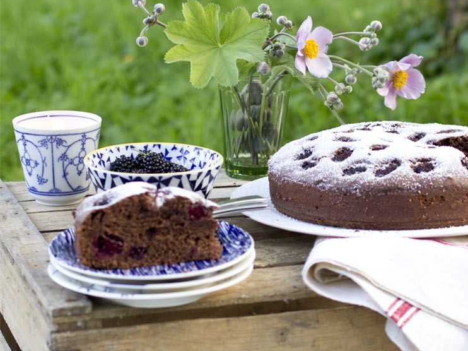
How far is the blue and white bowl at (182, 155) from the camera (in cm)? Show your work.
Edges: (84, 162), (220, 169)
Actual size ≈ 13.7 cm
Apparent size = √((220 - 84)² + (169 - 162)²) = 136 px
Focal length ≈ 1830 px
Depth = focal length × actual size / apparent size = 1830 × 13.7 / 136 = 184.3 cm
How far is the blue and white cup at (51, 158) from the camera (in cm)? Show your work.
Edges: (57, 110), (57, 206)
Actual size ≈ 9.9 cm
Apparent size = 206 - 110 = 96 px
Depth = focal length × actual size / apparent size = 1830 × 9.9 / 96 = 188.7 cm
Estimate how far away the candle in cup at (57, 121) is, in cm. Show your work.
Edges: (12, 123), (101, 120)
Actual size ≈ 9.4 cm
Apparent size = √((101 - 12)² + (123 - 120)²) = 89 px
Depth = focal length × actual size / apparent size = 1830 × 9.4 / 89 = 193.3 cm
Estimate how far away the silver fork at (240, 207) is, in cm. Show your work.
Edges: (212, 214), (266, 199)
Actual size ≈ 5.7 cm
Apparent size = √((266 - 212)² + (214 - 199)²) = 56 px
Depth = focal length × actual size / apparent size = 1830 × 5.7 / 56 = 186.3 cm
